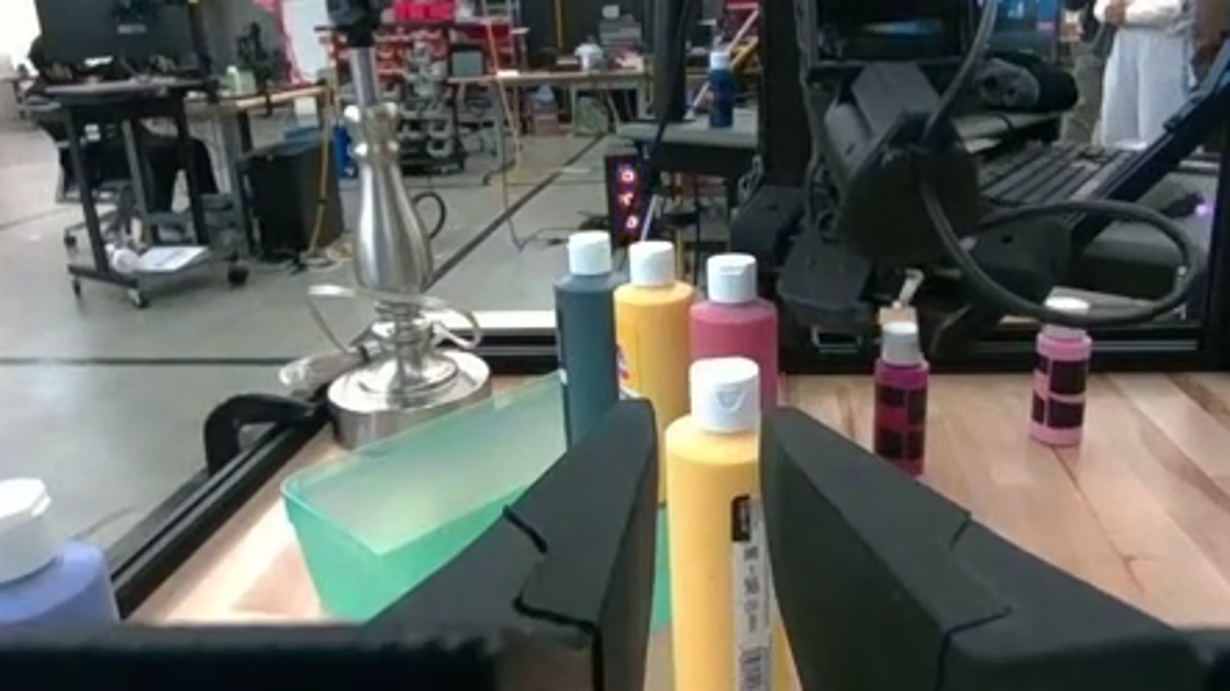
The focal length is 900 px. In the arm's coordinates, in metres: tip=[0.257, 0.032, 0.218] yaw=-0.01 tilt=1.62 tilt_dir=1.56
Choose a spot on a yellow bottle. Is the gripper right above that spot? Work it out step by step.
Yellow bottle: pixel (734, 659)
Where the gripper would land: below the picture
Error right in the picture ≈ 0.022 m
Error up in the picture ≈ 0.204 m
Picture right, in the arm's axes = (cos(yaw), sin(yaw)) = (cos(-0.01), sin(-0.01)) = (1.000, -0.010)
Picture up, in the arm's axes = (-sin(yaw), cos(yaw)) = (0.010, 1.000)
Move = error right × picture right + error up × picture up = 0.022 × (1.000, -0.010) + 0.204 × (0.010, 1.000) = (0.024, 0.204) m
New position = tip + move = (0.257, 0.032) + (0.024, 0.204) = (0.281, 0.236) m
Length of the move = √(0.024² + 0.204²) = 0.205 m
Lined up (within 0.02 m)? 0.205 ≥ 0.02, so no
